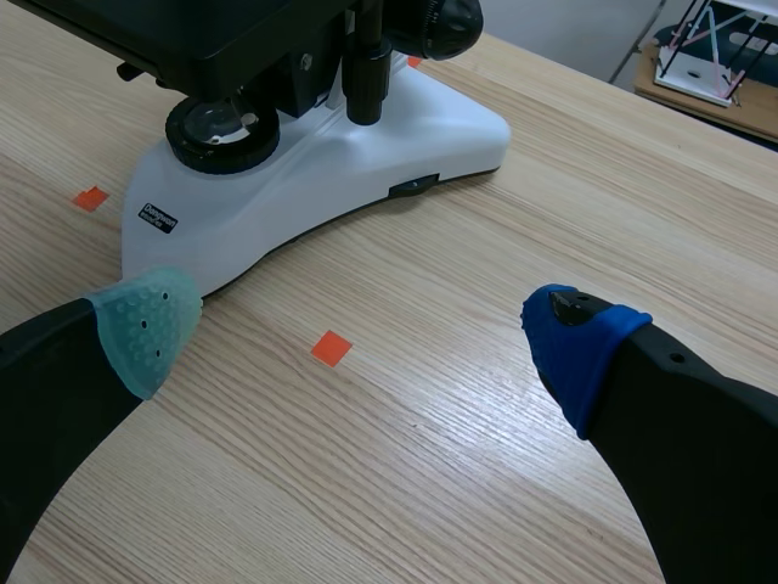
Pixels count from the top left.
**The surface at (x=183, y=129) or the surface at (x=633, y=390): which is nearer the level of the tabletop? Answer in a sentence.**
The one that's lower is the surface at (x=183, y=129).

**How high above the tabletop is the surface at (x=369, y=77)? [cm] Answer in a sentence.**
Measured up from the tabletop, the surface at (x=369, y=77) is at 11.2cm.

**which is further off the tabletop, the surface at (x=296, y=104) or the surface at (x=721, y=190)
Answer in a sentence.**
Of the surface at (x=296, y=104) and the surface at (x=721, y=190), the surface at (x=296, y=104) is higher.

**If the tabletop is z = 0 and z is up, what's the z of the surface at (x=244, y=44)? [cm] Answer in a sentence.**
Measured up from the tabletop, the surface at (x=244, y=44) is at 18.2cm.

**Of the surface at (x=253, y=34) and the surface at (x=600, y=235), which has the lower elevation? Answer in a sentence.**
The one that's lower is the surface at (x=600, y=235).

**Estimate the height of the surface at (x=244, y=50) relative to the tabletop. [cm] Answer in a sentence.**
The surface at (x=244, y=50) is 18.0cm above the tabletop.

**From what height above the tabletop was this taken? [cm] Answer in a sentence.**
The lens's height over the tabletop is 28.2cm.

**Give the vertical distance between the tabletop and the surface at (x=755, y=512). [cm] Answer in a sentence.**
The surface at (x=755, y=512) is 21.9cm above the tabletop.

